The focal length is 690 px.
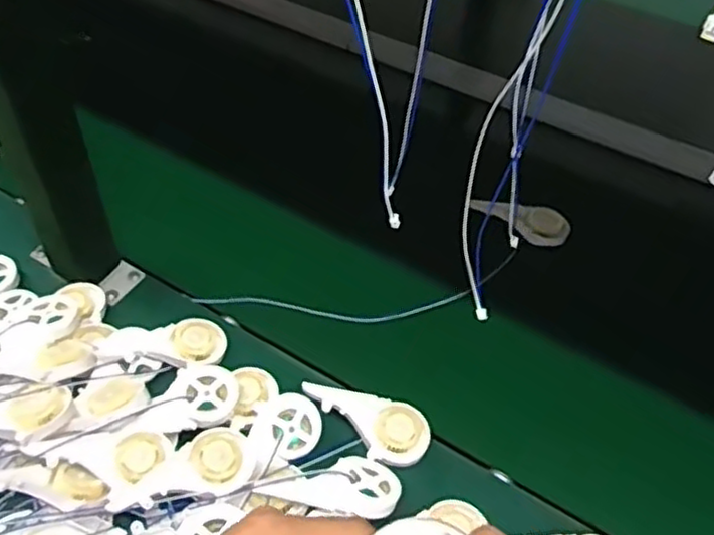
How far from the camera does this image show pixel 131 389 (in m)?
0.479

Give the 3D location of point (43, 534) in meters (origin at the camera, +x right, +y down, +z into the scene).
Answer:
(-0.188, 0.160, 0.411)

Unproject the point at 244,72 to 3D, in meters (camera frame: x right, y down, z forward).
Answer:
(-0.118, -0.202, 0.701)

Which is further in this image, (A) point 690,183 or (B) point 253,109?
(A) point 690,183

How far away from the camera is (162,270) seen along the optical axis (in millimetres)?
609

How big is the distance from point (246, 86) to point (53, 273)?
274mm

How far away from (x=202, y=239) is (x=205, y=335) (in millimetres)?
138

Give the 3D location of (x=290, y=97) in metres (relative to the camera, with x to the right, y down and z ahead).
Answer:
(-0.074, -0.186, 0.743)

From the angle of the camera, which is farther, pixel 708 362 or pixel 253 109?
pixel 708 362

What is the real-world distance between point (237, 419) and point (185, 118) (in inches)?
12.93

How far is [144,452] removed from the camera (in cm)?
45.0

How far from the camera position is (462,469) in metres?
0.497

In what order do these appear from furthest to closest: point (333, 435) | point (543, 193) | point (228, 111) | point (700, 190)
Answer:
1. point (543, 193)
2. point (700, 190)
3. point (228, 111)
4. point (333, 435)

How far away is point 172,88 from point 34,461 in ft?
1.209

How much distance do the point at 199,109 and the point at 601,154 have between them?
507 millimetres

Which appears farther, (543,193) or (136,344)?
(543,193)

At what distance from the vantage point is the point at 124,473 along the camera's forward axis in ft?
1.444

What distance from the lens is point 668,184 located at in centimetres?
84.0

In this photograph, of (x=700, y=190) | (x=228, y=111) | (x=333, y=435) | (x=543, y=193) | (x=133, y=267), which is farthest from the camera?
(x=543, y=193)

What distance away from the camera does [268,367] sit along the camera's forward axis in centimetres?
51.8

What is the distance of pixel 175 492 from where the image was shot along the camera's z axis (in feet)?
1.405

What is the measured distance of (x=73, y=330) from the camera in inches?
20.14

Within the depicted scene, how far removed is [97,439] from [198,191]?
257 mm
